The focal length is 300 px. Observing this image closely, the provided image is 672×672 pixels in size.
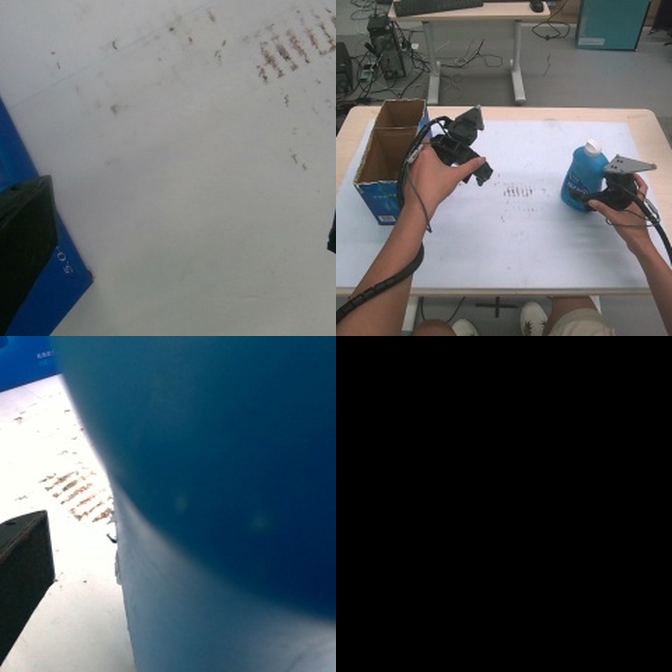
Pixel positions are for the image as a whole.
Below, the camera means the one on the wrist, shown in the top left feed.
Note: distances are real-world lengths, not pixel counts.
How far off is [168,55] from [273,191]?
134 millimetres

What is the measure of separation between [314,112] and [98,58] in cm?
17.4

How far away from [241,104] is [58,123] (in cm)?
14.7

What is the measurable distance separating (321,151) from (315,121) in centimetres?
2.4

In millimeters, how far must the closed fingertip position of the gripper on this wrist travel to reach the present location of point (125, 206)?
138

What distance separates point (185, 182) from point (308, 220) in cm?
9.9

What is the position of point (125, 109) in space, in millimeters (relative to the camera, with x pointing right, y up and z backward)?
(-34, 46, -241)

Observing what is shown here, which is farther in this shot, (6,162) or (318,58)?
(318,58)

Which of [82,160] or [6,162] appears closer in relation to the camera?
[6,162]

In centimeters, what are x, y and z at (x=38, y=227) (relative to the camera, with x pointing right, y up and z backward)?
(-3.6, -1.7, -8.4)

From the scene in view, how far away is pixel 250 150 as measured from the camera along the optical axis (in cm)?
23.7

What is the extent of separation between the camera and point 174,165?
0.240 meters

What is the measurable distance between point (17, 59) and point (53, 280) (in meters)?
0.177

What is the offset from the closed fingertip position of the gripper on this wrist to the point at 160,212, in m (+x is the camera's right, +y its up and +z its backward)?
(-0.014, -0.028, -0.128)

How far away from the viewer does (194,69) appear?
0.779 ft

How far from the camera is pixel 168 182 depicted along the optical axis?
241mm

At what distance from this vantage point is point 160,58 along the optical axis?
23.9 centimetres

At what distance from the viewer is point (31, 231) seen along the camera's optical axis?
0.262ft

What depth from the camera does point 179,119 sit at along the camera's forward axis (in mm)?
239

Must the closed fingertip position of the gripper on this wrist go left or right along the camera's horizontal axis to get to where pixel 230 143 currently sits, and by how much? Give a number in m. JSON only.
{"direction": "right", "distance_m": 0.041}

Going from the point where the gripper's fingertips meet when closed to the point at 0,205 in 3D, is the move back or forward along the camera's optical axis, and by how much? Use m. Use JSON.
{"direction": "back", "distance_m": 0.037}

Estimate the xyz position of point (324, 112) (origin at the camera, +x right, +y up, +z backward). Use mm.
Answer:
(119, 42, -233)

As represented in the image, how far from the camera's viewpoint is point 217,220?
240 millimetres

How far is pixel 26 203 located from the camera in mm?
77
